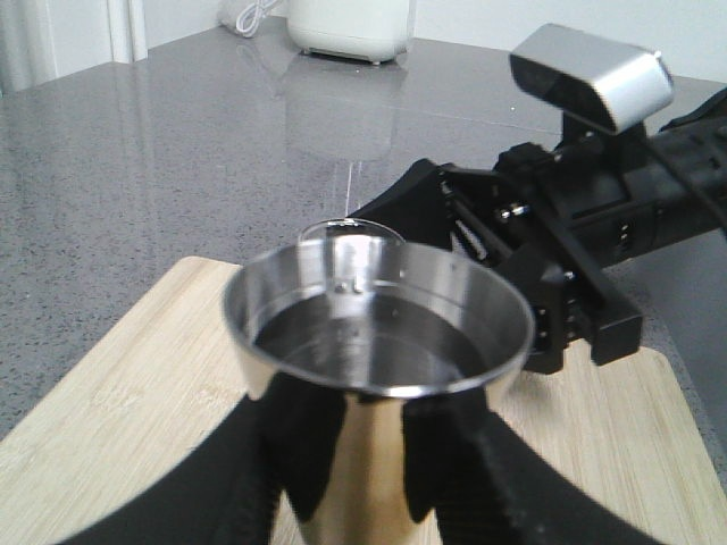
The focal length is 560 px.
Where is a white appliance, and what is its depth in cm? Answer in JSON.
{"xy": [372, 31], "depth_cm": 88.5}
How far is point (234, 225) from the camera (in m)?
0.409
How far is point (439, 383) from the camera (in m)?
0.103
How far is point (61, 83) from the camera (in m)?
0.647
